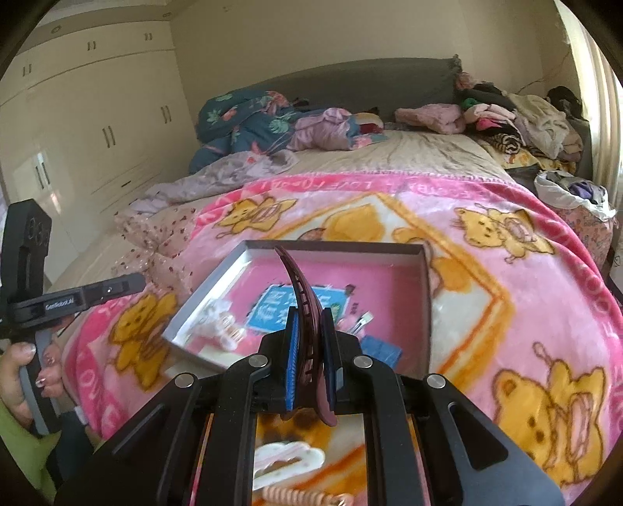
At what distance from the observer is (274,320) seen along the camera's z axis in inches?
11.67

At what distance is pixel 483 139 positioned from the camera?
1.048 metres

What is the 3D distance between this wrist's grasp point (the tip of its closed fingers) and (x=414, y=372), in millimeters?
149

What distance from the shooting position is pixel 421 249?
313 millimetres

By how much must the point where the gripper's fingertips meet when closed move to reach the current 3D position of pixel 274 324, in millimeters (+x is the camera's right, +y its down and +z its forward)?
(-45, 50, 162)

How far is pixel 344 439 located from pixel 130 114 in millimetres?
2813

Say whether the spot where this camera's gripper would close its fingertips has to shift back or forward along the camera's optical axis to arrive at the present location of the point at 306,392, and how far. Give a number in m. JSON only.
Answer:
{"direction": "back", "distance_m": 0.036}

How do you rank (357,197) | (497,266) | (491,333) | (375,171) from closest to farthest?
(491,333)
(497,266)
(357,197)
(375,171)

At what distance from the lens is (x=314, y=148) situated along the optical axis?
4.144 feet

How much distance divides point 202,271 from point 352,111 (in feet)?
5.930

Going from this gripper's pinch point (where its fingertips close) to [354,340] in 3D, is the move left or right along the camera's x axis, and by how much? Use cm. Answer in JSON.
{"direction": "right", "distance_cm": 1.8}

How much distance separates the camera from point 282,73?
180.2 centimetres

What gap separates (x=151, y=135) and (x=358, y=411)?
111.95 inches

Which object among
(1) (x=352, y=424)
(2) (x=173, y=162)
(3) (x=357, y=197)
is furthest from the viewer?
(2) (x=173, y=162)

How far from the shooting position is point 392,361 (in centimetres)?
19.5

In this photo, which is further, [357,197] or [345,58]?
[345,58]

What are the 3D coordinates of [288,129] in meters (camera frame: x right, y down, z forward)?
(-0.114, -0.696, 1.182)

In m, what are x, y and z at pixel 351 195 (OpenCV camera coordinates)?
(0.104, -0.150, 0.579)

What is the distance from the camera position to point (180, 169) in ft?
7.859

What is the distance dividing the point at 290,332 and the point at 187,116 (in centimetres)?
317.9

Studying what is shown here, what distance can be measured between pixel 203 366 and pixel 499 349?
0.335 meters

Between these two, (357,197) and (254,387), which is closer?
(254,387)

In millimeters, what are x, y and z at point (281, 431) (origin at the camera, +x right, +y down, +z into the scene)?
(-26, 166, 182)

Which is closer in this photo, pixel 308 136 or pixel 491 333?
pixel 491 333

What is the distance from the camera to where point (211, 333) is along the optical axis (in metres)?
0.284

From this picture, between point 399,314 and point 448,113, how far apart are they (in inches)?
60.43

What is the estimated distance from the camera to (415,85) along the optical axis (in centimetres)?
135.4
